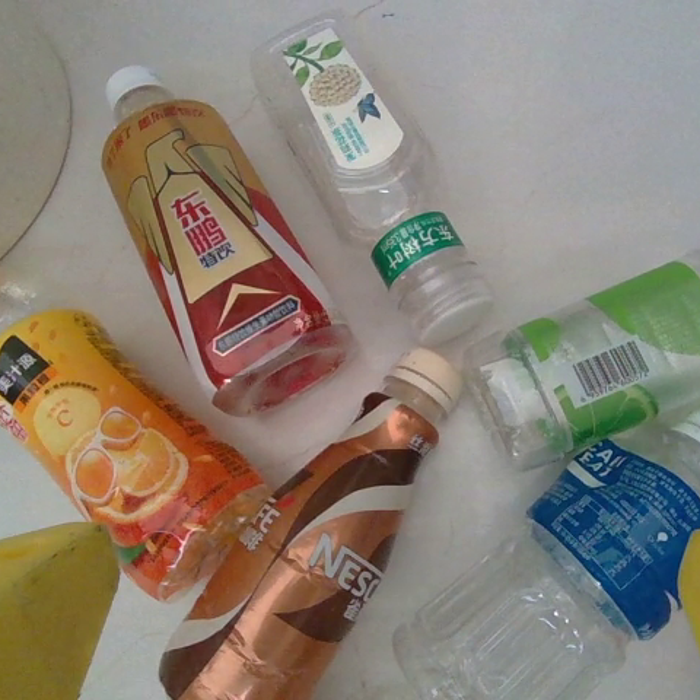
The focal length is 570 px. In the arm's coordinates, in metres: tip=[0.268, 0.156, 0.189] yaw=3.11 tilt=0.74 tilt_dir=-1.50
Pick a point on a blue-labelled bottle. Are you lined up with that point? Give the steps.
Blue-labelled bottle: pixel (535, 623)
Where the gripper would land if it went straight down: (426, 525)
Offset right in the image ≈ 0.038 m
Offset up in the image ≈ -0.030 m
Image right, in the arm's axes = (cos(yaw), sin(yaw)) = (cos(3.11), sin(3.11)) = (-1.000, 0.032)
Image up, in the arm's axes = (-sin(yaw), cos(yaw)) = (-0.032, -1.000)
Move = offset right × image right + offset up × image up = 0.038 × (-1.000, 0.032) + (-0.030) × (-0.032, -1.000) = (-0.037, 0.031) m
New position = tip + move = (0.268, 0.156) + (-0.037, 0.031) = (0.231, 0.187) m
Length of the move = √((-0.037)² + 0.031²) = 0.048 m
Lined up (within 0.02 m)? 0.048 ≥ 0.02, so no
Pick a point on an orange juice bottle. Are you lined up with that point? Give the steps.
Orange juice bottle: pixel (140, 467)
Where the gripper would land if it went straight down: (426, 525)
Offset right in the image ≈ -0.109 m
Offset up in the image ≈ 0.021 m
Image right, in the arm's axes = (cos(yaw), sin(yaw)) = (cos(3.11), sin(3.11)) = (-1.000, 0.032)
Image up, in the arm's axes = (-sin(yaw), cos(yaw)) = (-0.032, -1.000)
Move = offset right × image right + offset up × image up = -0.109 × (-1.000, 0.032) + 0.021 × (-0.032, -1.000) = (0.108, -0.024) m
New position = tip + move = (0.268, 0.156) + (0.108, -0.024) = (0.376, 0.132) m
Length of the move = √(0.108² + (-0.024)²) = 0.111 m
Lined up (within 0.02 m)? 0.111 ≥ 0.02, so no
